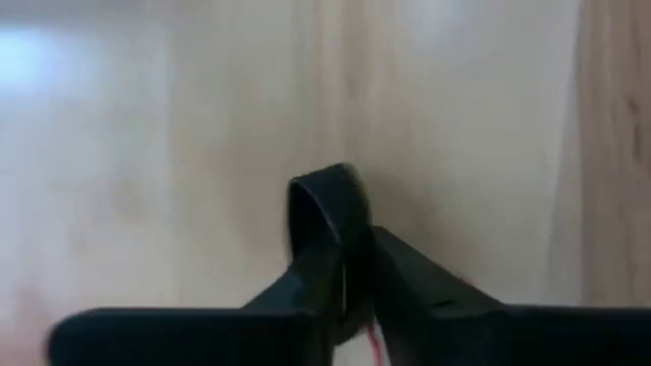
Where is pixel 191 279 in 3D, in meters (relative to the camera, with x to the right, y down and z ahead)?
(-0.053, 0.036, 0.127)

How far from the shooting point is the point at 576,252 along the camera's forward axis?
0.350 ft

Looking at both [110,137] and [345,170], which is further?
[110,137]

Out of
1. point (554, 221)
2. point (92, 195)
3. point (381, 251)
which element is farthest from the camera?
point (92, 195)

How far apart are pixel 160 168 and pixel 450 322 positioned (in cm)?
11.3

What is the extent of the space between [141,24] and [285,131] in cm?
6.5

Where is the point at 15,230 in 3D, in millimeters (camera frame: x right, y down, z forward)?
(-130, 19, 135)

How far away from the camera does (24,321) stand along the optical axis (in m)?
0.141

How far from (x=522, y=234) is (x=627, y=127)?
4.5 cm

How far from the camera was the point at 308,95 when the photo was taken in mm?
113

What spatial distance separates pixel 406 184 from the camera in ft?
0.366

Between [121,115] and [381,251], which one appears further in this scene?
[121,115]

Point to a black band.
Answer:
(323,208)

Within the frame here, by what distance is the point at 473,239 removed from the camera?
111 mm

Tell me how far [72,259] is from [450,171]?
0.151 meters

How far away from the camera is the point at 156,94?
0.394ft

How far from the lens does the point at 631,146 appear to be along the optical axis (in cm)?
10.1

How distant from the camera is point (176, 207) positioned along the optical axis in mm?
124
